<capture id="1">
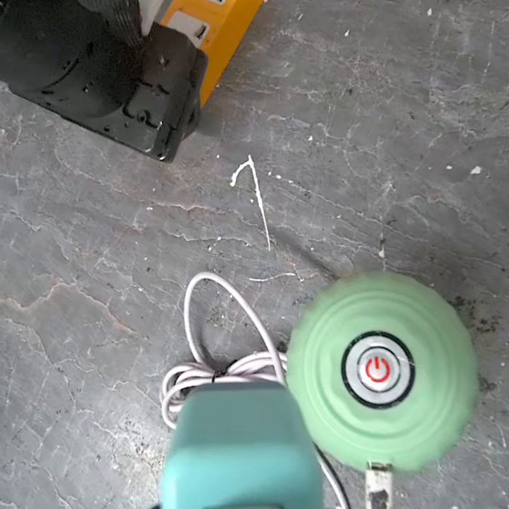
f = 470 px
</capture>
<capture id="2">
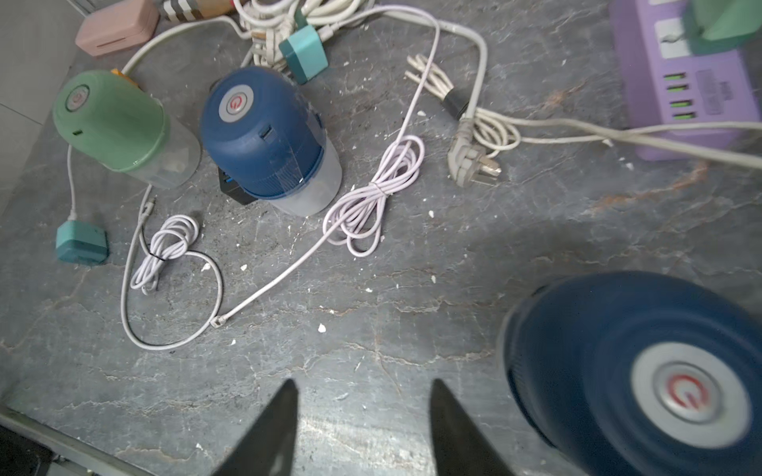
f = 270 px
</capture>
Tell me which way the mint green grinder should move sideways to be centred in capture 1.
left
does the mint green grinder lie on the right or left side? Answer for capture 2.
left
